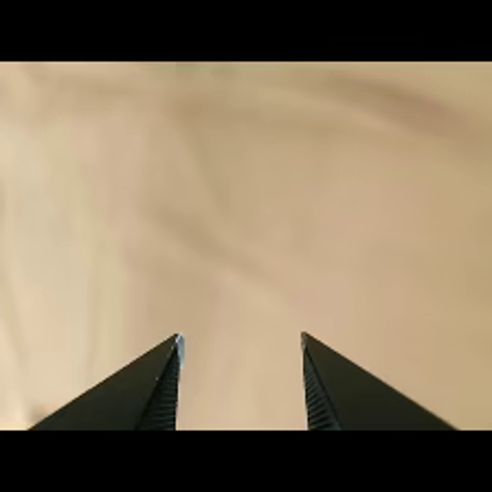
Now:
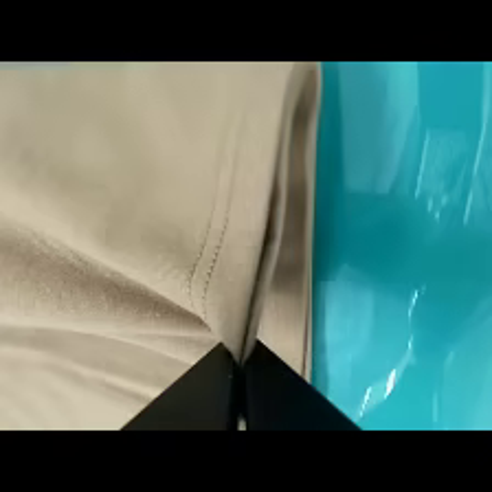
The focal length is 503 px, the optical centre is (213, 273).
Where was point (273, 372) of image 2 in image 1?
on the gripper
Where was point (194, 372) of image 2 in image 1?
on the gripper
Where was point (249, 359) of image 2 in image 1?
on the gripper
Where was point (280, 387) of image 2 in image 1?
on the gripper
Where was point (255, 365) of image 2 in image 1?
on the gripper
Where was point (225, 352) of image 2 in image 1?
on the gripper
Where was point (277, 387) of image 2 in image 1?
on the gripper
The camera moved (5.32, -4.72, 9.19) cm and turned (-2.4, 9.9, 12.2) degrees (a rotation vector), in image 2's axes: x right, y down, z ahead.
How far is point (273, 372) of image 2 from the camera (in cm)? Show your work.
Match in image 1: it moves with the camera, so can't triangulate
Estimated depth ~ 13.4 cm
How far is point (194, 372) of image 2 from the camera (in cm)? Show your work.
Match in image 1: it moves with the camera, so can't triangulate
Estimated depth ~ 13.5 cm
